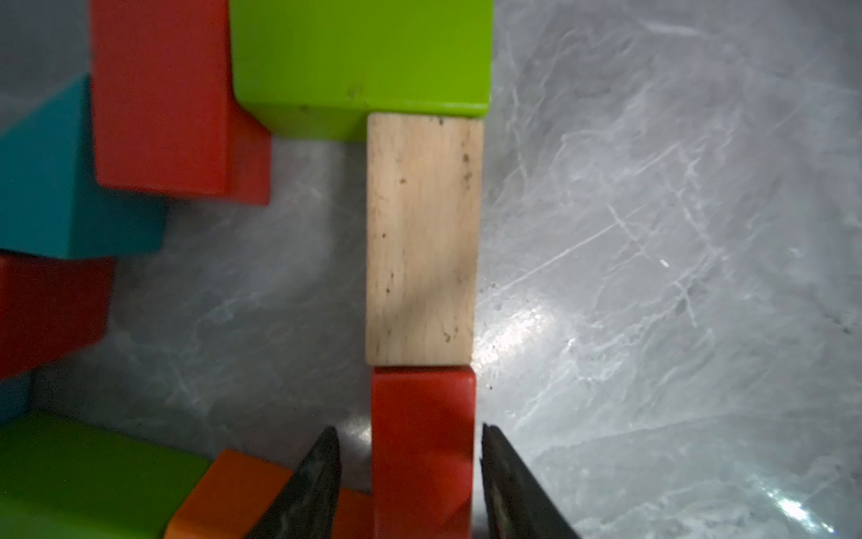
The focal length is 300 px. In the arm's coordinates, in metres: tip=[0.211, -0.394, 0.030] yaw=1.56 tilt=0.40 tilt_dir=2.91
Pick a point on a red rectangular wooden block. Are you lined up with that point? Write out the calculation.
Red rectangular wooden block: at (422, 444)
Spot straight below the gripper: (421, 441)
Offset right in the picture ≈ 0.000 m
Offset up in the picture ≈ 0.007 m
Picture right, in the arm's axes = (cos(yaw), sin(yaw)) = (cos(1.56), sin(1.56)) = (0.011, 1.000)
Picture up, in the arm's axes = (-sin(yaw), cos(yaw)) = (-1.000, 0.011)
Move = offset right × picture right + offset up × picture up = 0.000 × (0.011, 1.000) + 0.007 × (-1.000, 0.011) = (-0.007, 0.000) m
Target = tip + move = (0.211, -0.394) + (-0.007, 0.000) = (0.204, -0.394) m
Distance to move = √((-0.007)² + 0.000²) = 0.007 m
Lined up (within 0.02 m)? 0.007 < 0.02, so yes
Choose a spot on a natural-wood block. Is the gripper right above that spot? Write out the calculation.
Natural-wood block: at (422, 238)
Spot straight below the gripper: (421, 441)
Offset right in the picture ≈ -0.001 m
Offset up in the picture ≈ 0.060 m
Picture right, in the arm's axes = (cos(yaw), sin(yaw)) = (cos(1.56), sin(1.56)) = (0.011, 1.000)
Picture up, in the arm's axes = (-sin(yaw), cos(yaw)) = (-1.000, 0.011)
Move = offset right × picture right + offset up × picture up = -0.001 × (0.011, 1.000) + 0.060 × (-1.000, 0.011) = (-0.060, 0.000) m
Target = tip + move = (0.211, -0.394) + (-0.060, 0.000) = (0.151, -0.394) m
Distance to move = √((-0.060)² + 0.000²) = 0.060 m
Lined up (within 0.02 m)? 0.060 ≥ 0.02, so no
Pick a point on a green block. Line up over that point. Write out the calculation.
Green block: at (363, 56)
Spot straight below the gripper: (421, 441)
Offset right in the picture ≈ -0.014 m
Offset up in the picture ≈ 0.100 m
Picture right, in the arm's axes = (cos(yaw), sin(yaw)) = (cos(1.56), sin(1.56)) = (0.011, 1.000)
Picture up, in the arm's axes = (-sin(yaw), cos(yaw)) = (-1.000, 0.011)
Move = offset right × picture right + offset up × picture up = -0.014 × (0.011, 1.000) + 0.100 × (-1.000, 0.011) = (-0.100, -0.013) m
Target = tip + move = (0.211, -0.394) + (-0.100, -0.013) = (0.111, -0.407) m
Distance to move = √((-0.100)² + (-0.013)²) = 0.101 m
Lined up to begin with (within 0.02 m)? 0.101 ≥ 0.02, so no
